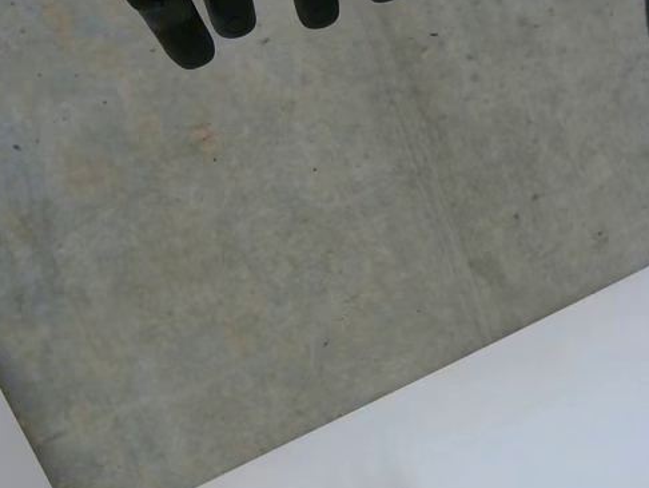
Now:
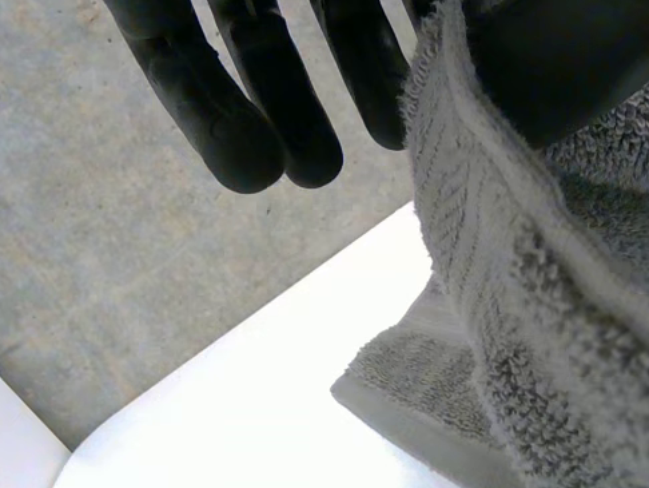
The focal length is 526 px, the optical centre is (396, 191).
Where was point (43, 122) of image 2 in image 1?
[137, 227]
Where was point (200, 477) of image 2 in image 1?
out of view
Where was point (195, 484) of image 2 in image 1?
out of view
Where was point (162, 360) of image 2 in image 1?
[192, 472]
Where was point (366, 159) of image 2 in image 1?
[429, 309]
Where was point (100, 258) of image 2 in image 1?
[158, 363]
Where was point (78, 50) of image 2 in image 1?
[184, 165]
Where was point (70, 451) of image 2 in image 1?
out of view
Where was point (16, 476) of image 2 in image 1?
out of view
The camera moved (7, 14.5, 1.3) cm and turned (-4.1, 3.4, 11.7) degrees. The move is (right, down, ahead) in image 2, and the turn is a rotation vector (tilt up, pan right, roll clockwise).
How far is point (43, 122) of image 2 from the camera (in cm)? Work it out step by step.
In image 1: (137, 227)
Lens distortion: small
Corrected for the turn = (137, 227) rotated by (4.1, -3.4, -11.7) degrees = (108, 246)
Parallax in y = 246 - 122 = 124 px
Pixels from centre = 246 - 191 = 55 px
Depth = (focal length · move down - pixels from centre · move ahead) / parallax = (526 · 14.5 - 55 · 1.3) / 124 = (7627 - 71.5) / 124 = 7555.5 / 124 = 60.9 cm
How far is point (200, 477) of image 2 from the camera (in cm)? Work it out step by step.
In image 1: out of view, so can't triangulate
Depth by eye ≈ 40.0 cm
